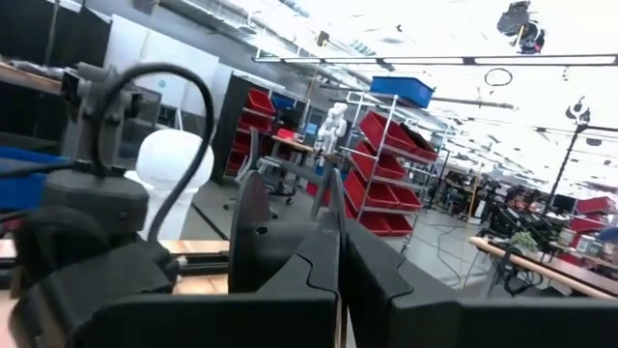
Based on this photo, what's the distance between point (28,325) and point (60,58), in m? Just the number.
4.28
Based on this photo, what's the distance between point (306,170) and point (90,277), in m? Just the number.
3.71
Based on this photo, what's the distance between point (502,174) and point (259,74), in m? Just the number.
4.34
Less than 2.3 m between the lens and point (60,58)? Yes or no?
no
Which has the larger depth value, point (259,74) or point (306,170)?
point (259,74)
